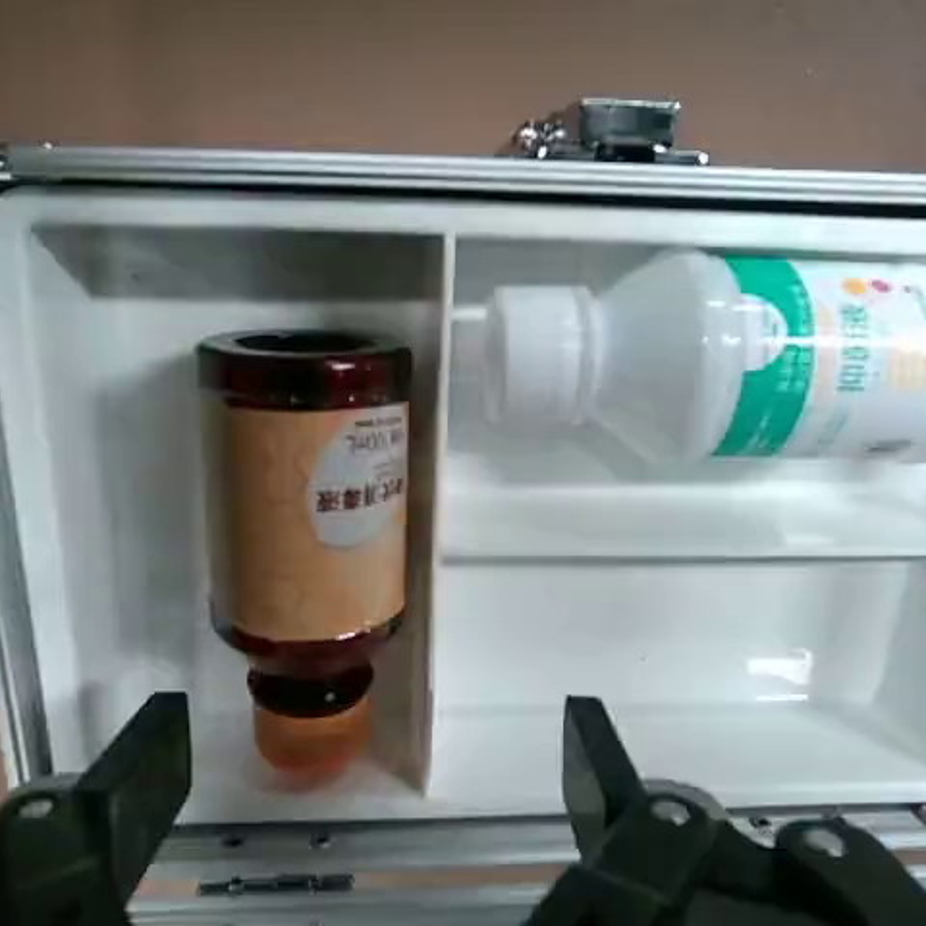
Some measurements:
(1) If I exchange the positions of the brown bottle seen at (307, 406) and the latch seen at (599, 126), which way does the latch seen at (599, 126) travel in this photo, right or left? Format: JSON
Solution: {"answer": "left"}
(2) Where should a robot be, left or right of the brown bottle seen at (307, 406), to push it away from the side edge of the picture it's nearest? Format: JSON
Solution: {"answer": "left"}
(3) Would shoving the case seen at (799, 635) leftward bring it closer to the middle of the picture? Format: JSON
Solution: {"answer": "yes"}
